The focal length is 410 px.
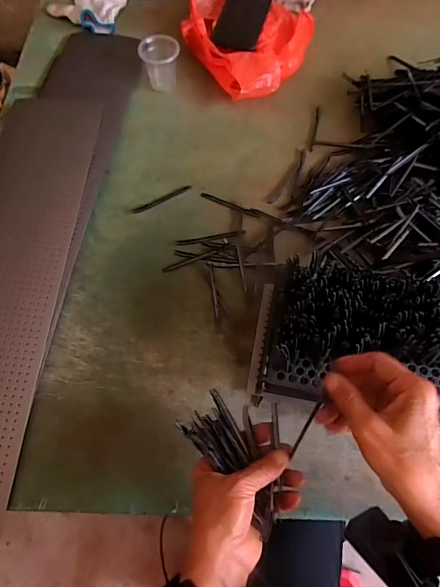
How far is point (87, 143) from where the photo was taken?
0.619m

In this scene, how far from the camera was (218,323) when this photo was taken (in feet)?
1.683

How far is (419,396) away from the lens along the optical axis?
295 millimetres

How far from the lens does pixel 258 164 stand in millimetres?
620

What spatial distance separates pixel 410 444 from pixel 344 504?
0.182 m

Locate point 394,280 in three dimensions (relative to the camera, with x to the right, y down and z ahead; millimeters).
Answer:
(174, -13, 406)

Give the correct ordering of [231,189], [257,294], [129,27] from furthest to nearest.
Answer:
[129,27] → [231,189] → [257,294]

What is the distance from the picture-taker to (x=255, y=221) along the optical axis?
0.572m

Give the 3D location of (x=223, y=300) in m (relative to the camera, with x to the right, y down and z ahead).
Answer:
(0.005, 0.009, 0.524)

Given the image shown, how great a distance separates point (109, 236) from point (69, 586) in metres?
0.774

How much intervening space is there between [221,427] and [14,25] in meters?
1.182

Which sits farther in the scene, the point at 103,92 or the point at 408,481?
the point at 103,92

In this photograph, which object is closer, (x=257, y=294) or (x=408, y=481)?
(x=408, y=481)

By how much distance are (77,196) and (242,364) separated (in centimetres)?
33.7

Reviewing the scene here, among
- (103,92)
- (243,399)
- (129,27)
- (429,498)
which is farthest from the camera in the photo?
(129,27)

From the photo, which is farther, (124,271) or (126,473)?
(124,271)

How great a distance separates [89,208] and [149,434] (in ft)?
1.066

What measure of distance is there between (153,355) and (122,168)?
11.86 inches

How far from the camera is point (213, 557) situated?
11.53 inches

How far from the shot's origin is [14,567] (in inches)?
34.90

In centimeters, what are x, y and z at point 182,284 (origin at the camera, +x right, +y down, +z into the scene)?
(-4.9, -1.2, 53.9)

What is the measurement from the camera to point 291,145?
0.637 m

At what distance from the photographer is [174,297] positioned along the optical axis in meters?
0.532
